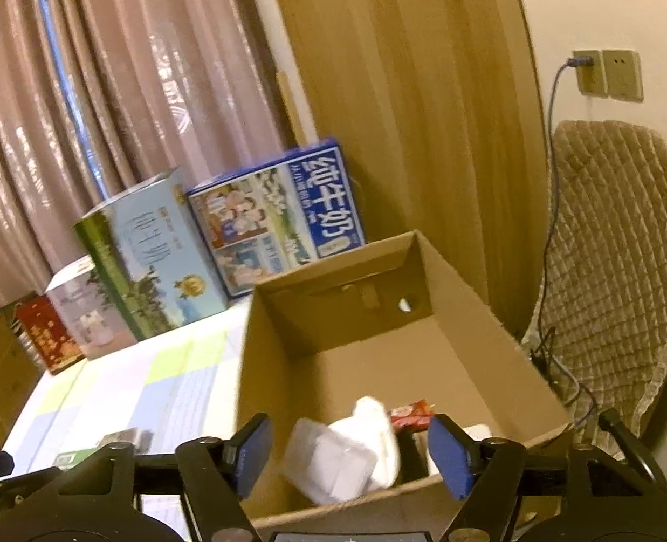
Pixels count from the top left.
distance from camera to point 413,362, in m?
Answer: around 0.479 m
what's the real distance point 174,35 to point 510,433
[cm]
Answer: around 164.6 cm
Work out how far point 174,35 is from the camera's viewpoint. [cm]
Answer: around 129.5 cm
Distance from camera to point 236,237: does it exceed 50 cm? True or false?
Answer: true
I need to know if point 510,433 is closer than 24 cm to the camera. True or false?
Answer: false
